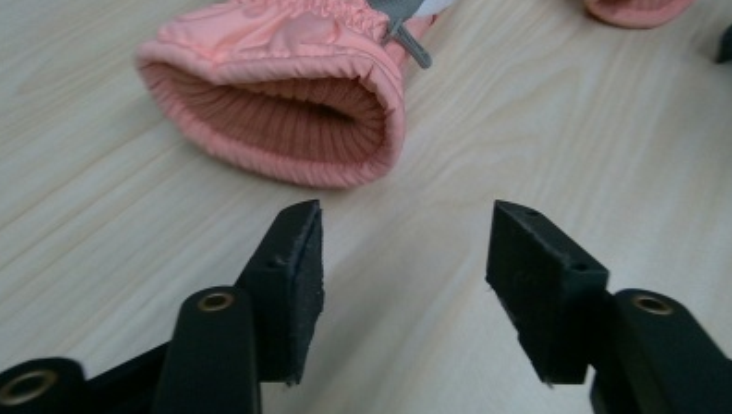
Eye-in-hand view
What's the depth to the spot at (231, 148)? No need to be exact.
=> Maybe 16 cm.
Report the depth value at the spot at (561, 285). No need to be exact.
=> It's about 7 cm away.
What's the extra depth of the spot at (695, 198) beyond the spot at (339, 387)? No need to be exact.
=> It's 5 cm farther away.
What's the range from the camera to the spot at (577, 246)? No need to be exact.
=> 8 cm or so.
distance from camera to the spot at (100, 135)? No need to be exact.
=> It's 17 cm away.
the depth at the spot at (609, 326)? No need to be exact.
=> That's 7 cm.
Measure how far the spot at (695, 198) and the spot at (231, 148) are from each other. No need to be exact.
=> Straight line: 21 cm.
